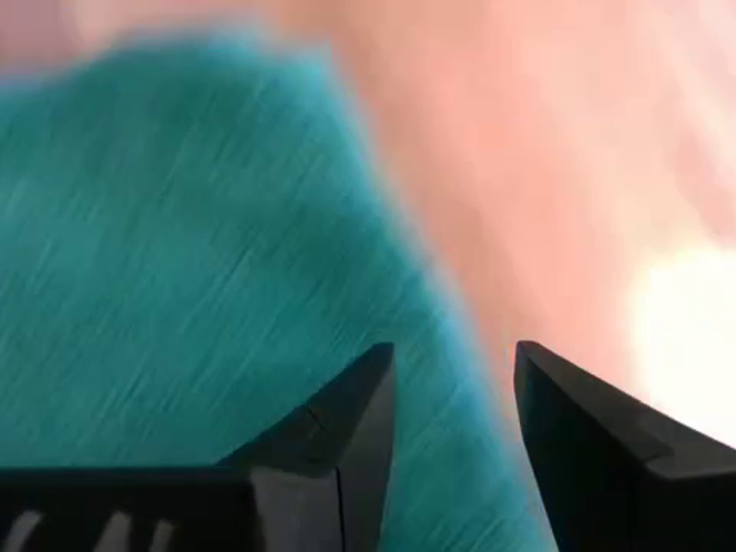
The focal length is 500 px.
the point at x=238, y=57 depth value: 14.0 cm
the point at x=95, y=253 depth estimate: 11.4 cm
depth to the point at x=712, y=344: 15.6 cm
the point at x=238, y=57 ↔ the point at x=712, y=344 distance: 17.3 cm
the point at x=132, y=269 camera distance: 11.5 cm
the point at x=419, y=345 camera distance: 12.8 cm
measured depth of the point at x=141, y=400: 10.7 cm
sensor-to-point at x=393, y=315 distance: 12.9 cm
